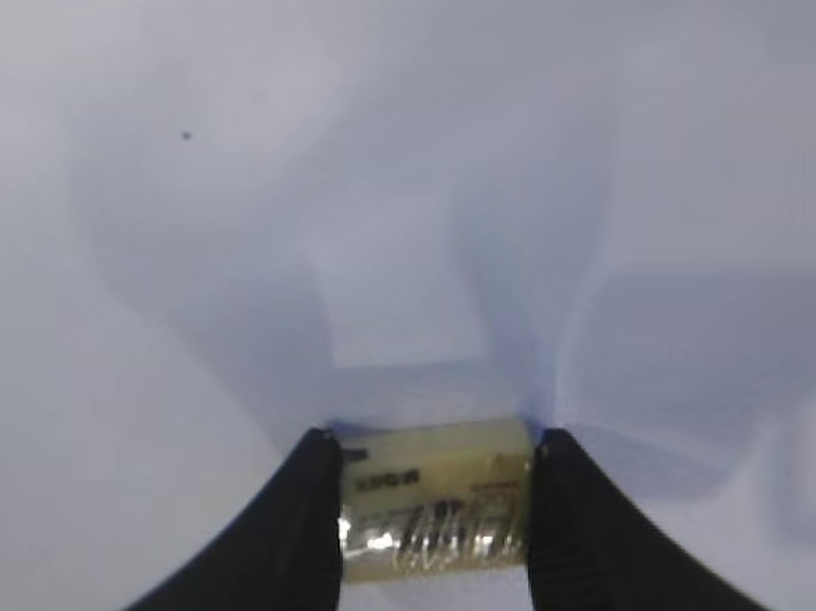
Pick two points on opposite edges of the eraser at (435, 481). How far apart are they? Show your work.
True size: about 2.3 cm
Endpoints: (429, 426), (445, 572)
Size in the image = sqrt((445 - 429)^2 + (572 - 426)^2) = 147 px
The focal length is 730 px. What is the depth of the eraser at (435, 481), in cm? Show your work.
Distance = focal length * true size / size in the image = 730 * 2.3 / 147 = 11.4 cm
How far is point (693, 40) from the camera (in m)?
0.107
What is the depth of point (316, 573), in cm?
9.6
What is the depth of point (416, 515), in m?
0.113
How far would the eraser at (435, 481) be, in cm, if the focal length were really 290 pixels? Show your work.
Distance = focal length * true size / size in the image = 290 * 2.3 / 147 = 4.5 cm
